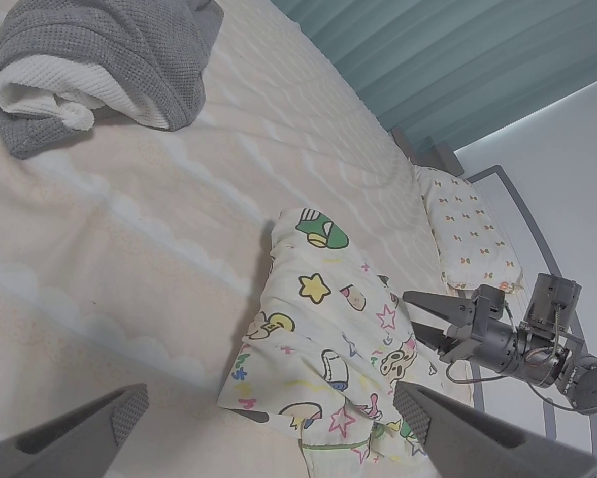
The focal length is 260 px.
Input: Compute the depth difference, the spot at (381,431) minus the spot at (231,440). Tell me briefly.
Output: 2.9 inches farther.
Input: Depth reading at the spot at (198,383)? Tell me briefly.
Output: Somewhere near 5.7 inches.
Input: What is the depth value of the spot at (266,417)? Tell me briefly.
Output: Depth: 6.3 inches.
